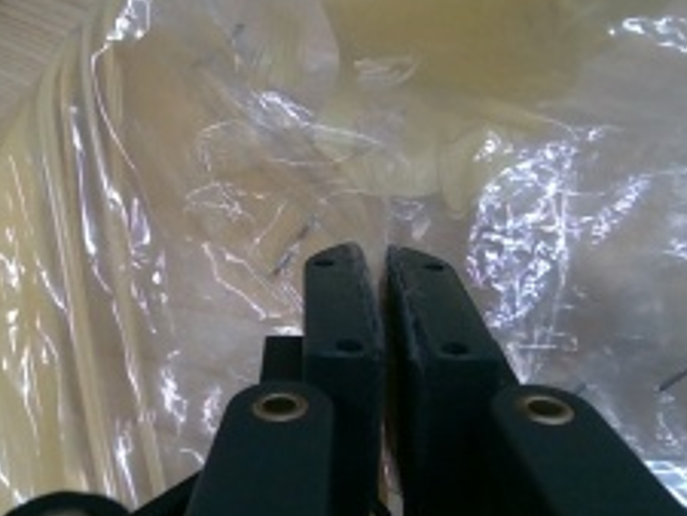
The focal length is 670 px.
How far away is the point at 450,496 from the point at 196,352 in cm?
4.0

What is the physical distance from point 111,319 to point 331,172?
0.135 ft

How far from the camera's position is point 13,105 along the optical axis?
5.19 inches

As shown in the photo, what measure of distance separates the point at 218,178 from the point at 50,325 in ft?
0.114

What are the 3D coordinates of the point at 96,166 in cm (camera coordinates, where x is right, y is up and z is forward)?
(-3.9, 1.5, 10.5)

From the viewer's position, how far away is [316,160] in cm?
10.9

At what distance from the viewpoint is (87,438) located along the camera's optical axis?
0.281 ft

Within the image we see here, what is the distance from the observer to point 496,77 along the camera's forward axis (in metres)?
0.121

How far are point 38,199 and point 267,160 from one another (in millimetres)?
36

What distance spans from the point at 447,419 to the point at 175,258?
0.048 m

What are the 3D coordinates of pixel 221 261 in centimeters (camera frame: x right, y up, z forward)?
(-1.8, -0.1, 10.0)

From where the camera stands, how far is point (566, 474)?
0.061 m

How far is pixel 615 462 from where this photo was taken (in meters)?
0.063

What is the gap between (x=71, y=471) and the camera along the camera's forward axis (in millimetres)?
83

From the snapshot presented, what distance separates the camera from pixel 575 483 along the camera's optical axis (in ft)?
0.198

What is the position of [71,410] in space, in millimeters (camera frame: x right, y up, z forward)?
(-36, -21, 87)

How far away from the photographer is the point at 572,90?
0.126 m
